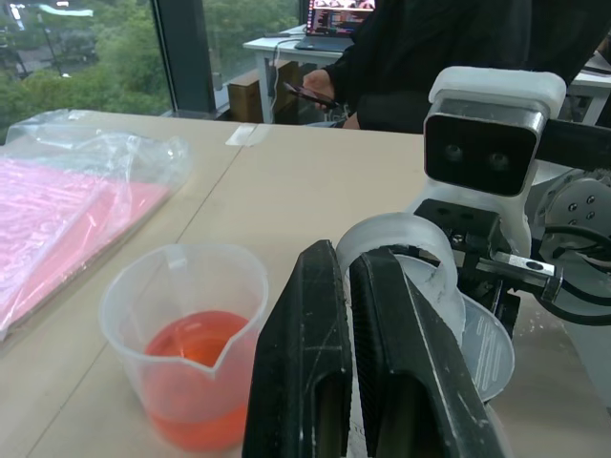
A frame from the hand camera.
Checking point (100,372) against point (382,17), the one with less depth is point (100,372).
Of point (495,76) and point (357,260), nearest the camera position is point (357,260).
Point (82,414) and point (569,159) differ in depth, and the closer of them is point (569,159).
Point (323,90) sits 1.021 m from the camera.
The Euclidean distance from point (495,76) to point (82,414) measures 0.305 m.
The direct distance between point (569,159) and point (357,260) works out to 0.106 m.
